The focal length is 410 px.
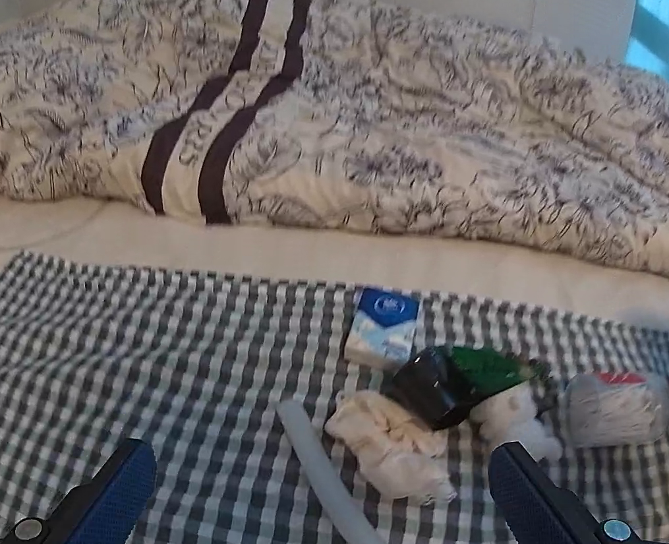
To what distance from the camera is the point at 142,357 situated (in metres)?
0.32

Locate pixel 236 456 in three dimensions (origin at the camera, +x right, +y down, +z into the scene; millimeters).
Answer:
(-69, 128, 257)

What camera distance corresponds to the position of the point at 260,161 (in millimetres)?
483

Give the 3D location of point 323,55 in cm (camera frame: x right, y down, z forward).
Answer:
(-1.9, -44.0, 73.8)

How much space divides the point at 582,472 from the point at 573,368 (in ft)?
0.35

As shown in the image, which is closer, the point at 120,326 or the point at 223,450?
the point at 223,450

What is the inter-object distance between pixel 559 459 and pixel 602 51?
49.55 inches

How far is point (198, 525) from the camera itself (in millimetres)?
211

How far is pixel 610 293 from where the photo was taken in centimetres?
42.4

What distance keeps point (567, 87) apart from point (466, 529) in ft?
2.36

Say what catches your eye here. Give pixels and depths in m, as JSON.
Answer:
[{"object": "crumpled cream cloth", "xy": [390, 450], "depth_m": 0.244}, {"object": "black pouch", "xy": [426, 388], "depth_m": 0.258}, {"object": "green packet", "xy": [486, 368], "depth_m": 0.271}, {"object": "white tube", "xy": [352, 527], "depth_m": 0.215}, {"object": "checked cloth", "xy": [87, 364], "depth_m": 0.300}, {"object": "bed", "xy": [271, 252], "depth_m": 0.453}]

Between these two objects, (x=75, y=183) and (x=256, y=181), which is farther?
(x=75, y=183)

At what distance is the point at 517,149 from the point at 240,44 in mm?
498

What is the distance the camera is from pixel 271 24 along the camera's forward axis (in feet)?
2.20

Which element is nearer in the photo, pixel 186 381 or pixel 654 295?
pixel 186 381

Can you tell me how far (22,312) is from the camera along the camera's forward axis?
347mm

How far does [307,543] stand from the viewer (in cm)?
20.9

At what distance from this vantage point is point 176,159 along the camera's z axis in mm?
492
